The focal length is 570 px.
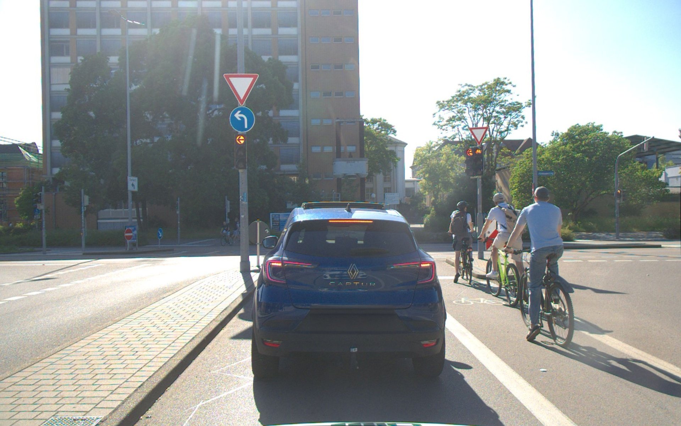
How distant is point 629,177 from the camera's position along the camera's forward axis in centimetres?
4603

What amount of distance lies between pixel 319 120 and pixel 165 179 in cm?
3393

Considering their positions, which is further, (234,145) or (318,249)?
(234,145)

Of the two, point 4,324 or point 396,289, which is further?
point 4,324

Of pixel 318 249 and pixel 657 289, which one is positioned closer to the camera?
pixel 318 249

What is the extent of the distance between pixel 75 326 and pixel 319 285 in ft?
15.4

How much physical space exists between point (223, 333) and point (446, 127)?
6627 centimetres

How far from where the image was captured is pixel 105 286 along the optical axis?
41.9 ft

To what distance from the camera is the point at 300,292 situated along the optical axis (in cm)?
489

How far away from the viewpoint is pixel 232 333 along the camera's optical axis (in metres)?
7.23

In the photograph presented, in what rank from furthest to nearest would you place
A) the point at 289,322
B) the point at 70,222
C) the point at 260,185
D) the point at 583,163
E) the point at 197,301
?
the point at 70,222 → the point at 260,185 → the point at 583,163 → the point at 197,301 → the point at 289,322

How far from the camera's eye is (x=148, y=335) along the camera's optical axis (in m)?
6.56

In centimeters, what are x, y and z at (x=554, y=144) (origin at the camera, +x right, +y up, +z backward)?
(1616, 479, -4435)

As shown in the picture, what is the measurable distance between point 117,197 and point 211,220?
8.94m

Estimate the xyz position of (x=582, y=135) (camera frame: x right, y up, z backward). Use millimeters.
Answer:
(18491, 5475, -44699)

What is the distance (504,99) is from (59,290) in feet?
216

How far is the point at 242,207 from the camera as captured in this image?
53.0 meters

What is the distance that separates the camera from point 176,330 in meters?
6.77

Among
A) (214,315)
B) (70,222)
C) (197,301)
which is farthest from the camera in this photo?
(70,222)

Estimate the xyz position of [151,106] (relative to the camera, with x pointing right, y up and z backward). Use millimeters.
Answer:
(-16719, 8452, -49184)

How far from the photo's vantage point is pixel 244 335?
281 inches

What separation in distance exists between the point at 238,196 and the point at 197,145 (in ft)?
18.9

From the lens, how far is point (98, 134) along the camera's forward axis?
52.5 meters
